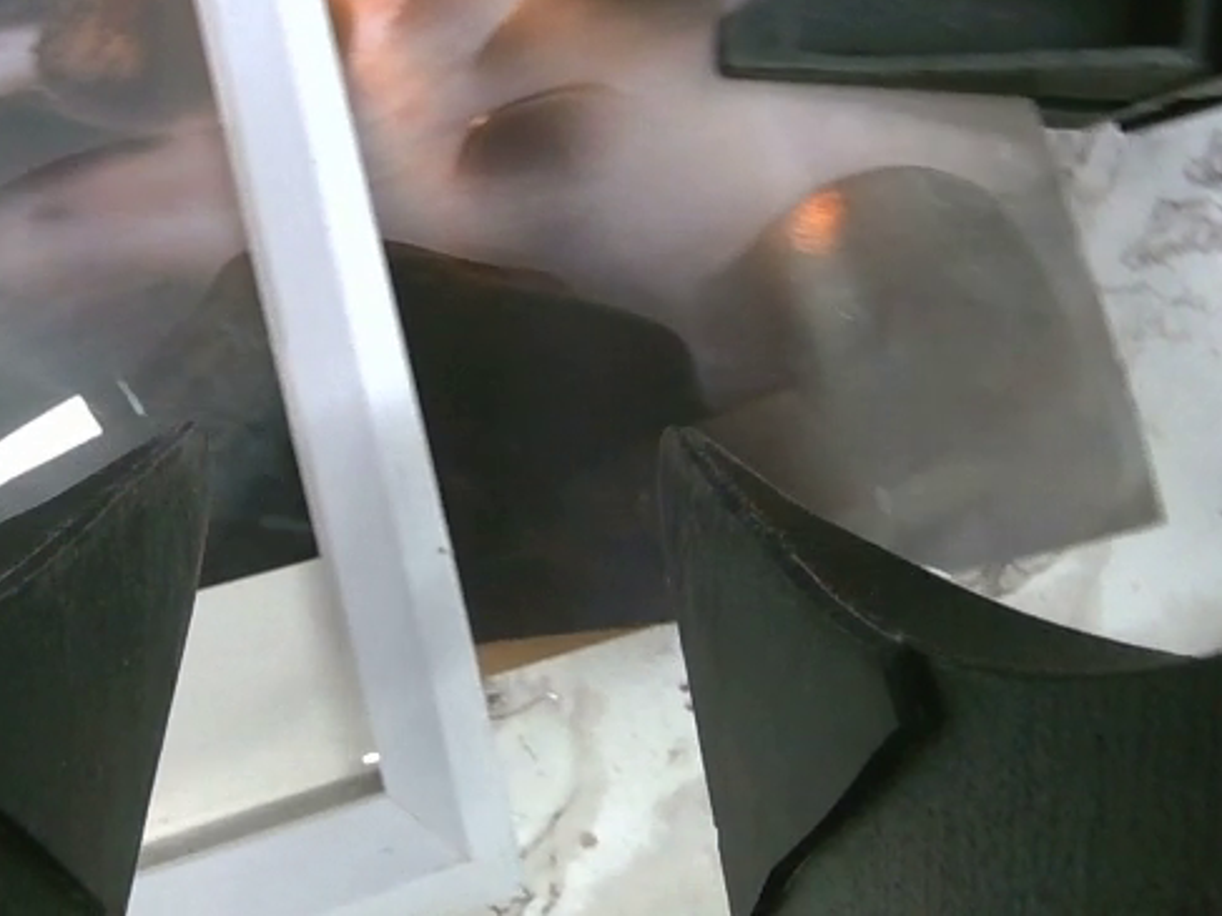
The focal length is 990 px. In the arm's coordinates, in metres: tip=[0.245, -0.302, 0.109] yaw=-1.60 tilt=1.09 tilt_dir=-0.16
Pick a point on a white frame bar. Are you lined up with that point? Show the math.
White frame bar: at (422, 846)
Going straight down, the gripper lands at: (372, 471)
Error right in the picture ~ 0.013 m
Error up in the picture ~ -0.078 m
Picture right, in the arm's axes = (cos(yaw), sin(yaw)) = (cos(-1.60), sin(-1.60)) = (-0.029, -1.000)
Picture up, in the arm's axes = (-sin(yaw), cos(yaw)) = (1.000, -0.029)
Move = error right * picture right + error up * picture up = 0.013 * (-0.029, -1.000) + (-0.078) * (1.000, -0.029) = (-0.078, -0.011) m
Target = tip + move = (0.245, -0.302) + (-0.078, -0.011) = (0.167, -0.313) m
Length of the move = sqrt((-0.078)**2 + (-0.011)**2) = 0.079 m
Lined up (within 0.02 m)? 0.079 >= 0.02, so no
